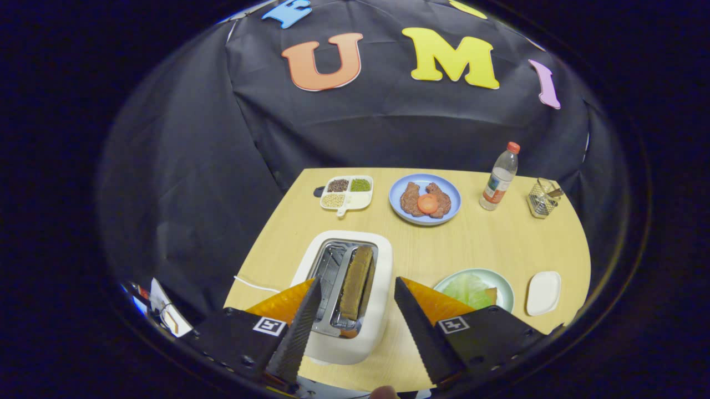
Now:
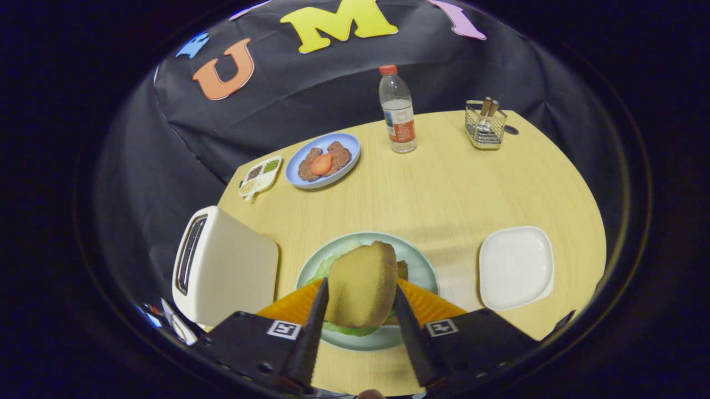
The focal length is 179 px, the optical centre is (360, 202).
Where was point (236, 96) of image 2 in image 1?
[328, 94]
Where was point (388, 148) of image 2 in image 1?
[476, 202]
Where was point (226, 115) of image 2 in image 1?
[309, 110]
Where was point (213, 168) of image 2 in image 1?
[268, 158]
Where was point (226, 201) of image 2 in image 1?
[293, 205]
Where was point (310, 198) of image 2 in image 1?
[416, 232]
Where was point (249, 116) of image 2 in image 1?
[336, 122]
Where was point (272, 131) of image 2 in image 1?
[355, 145]
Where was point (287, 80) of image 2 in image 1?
[391, 100]
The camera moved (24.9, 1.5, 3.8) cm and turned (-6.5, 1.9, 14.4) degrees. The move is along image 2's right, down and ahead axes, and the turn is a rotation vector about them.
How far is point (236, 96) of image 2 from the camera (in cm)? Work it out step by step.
In image 1: (328, 94)
Lens distortion: too large to triangulate
Depth by eye ≈ 45.2 cm
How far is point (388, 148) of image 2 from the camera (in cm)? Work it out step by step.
In image 1: (476, 202)
Lens distortion: too large to triangulate
Depth by eye ≈ 43.1 cm
